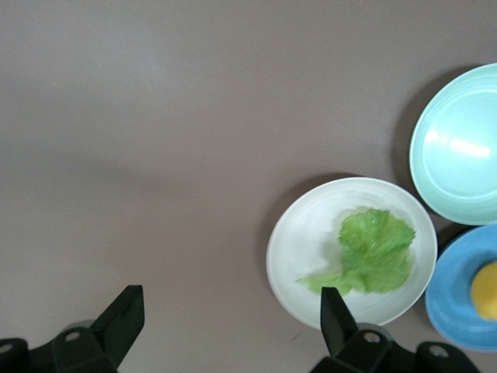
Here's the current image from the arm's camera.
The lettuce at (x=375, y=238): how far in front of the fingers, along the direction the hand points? 24.1 cm
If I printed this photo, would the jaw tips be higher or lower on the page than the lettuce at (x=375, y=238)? Lower
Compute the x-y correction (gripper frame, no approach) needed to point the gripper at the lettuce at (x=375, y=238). 17.9 cm right and 2.5 cm down
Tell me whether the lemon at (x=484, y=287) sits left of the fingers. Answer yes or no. No
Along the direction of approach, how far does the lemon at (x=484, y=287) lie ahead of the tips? 23.2 cm
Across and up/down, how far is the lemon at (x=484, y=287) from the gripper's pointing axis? 32.5 cm right and 9.0 cm down
